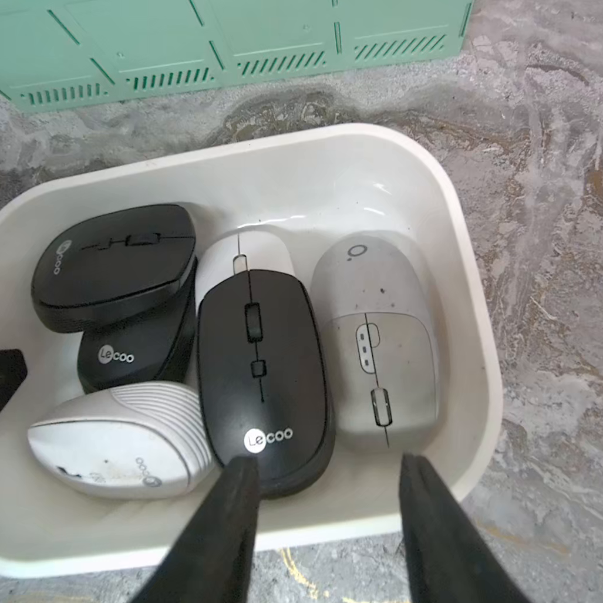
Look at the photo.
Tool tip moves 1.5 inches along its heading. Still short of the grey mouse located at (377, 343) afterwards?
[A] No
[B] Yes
B
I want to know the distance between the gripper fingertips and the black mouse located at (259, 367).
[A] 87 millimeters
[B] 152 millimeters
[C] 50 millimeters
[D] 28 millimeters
A
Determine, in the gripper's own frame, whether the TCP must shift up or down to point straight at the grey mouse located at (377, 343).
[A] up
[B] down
B
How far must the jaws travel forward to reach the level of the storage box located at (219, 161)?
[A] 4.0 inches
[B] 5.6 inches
B
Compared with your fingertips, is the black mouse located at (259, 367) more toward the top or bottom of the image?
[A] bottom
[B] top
B
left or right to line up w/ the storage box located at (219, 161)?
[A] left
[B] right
A
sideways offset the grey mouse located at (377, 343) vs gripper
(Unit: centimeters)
1.6 centimeters right
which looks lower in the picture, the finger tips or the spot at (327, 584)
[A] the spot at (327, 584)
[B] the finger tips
A
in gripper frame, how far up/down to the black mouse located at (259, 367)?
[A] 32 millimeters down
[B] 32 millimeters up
A
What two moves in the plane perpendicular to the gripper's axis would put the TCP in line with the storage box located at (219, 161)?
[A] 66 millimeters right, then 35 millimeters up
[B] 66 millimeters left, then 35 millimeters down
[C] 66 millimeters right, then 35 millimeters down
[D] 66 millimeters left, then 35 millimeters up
D
